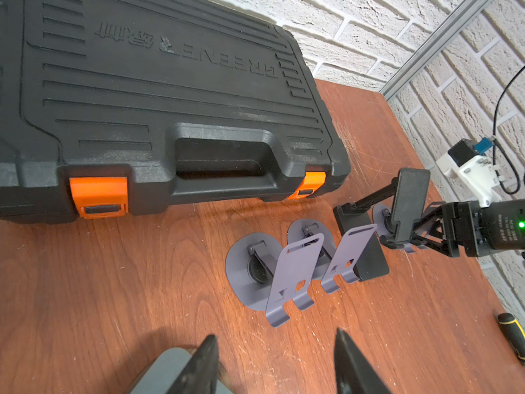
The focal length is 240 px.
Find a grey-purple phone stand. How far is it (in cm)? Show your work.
Location: (263, 276)
Endpoints: (273, 326), (274, 238)
Span in pixels = √((274 - 273)² + (326 - 238)²) = 88 px
True span ≈ 10.2 cm
Depth = focal length × true span / span in pixels = 240 × 10.2 / 88 = 27.8 cm
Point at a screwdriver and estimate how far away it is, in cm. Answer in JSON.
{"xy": [509, 324], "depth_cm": 47.5}
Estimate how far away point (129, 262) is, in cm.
23.1
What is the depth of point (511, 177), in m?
0.53
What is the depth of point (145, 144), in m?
0.20
